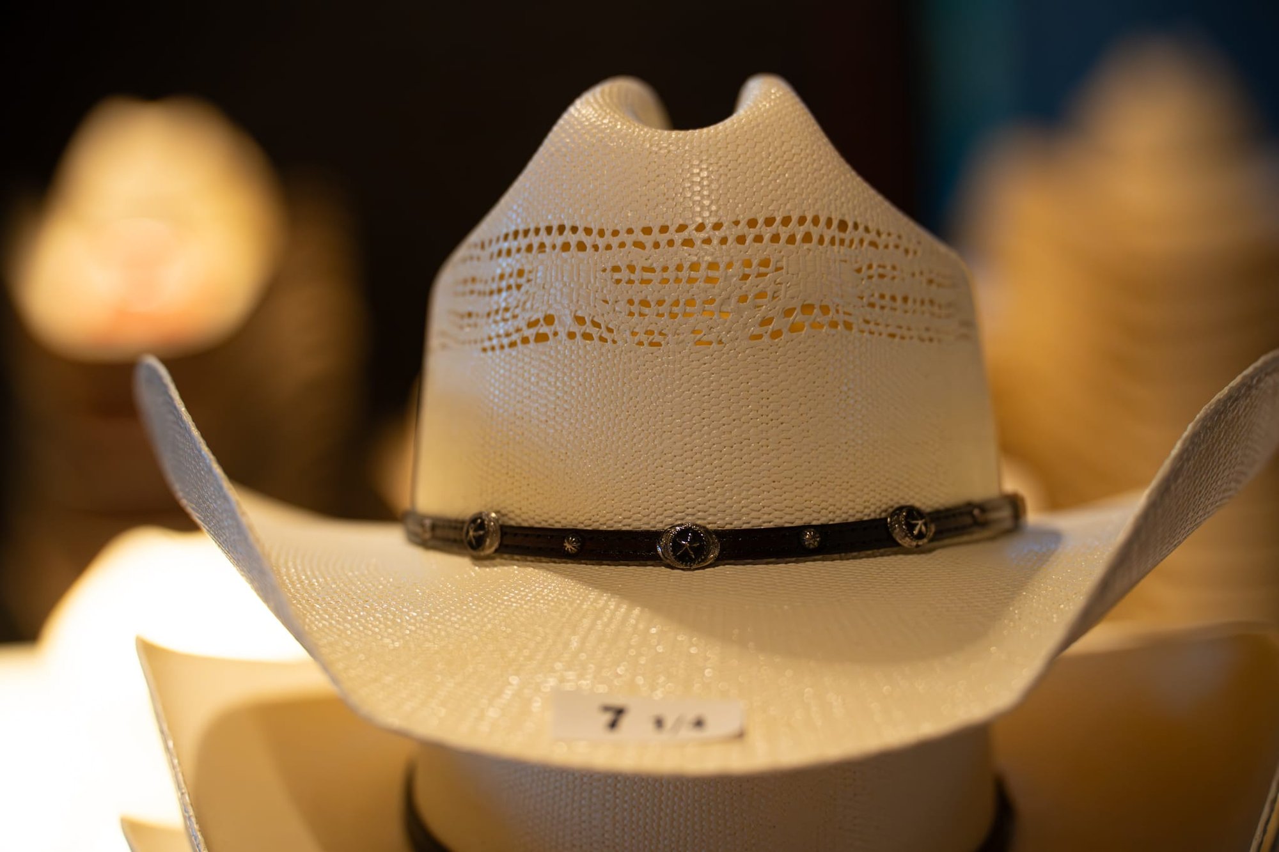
Tell me the distance from the camera to the white size label sticker @ x=643, y=718.
=> about 30.5 cm
Length of the straight line joining the black leather hatband @ x=716, y=540 and the white size label sticker @ x=643, y=718?
=> about 7.0 cm
Would you say the hat crown @ x=699, y=333 or the surface at x=1137, y=718 is farther from the camera?
=> the surface at x=1137, y=718
depth of the black leather hatband @ x=716, y=540
=> about 36.0 cm
The surface at x=852, y=680 is how far from the camera?
=> about 31.5 cm
How far off is the surface at x=580, y=408 from whoever took this picture?
=> about 37.1 cm
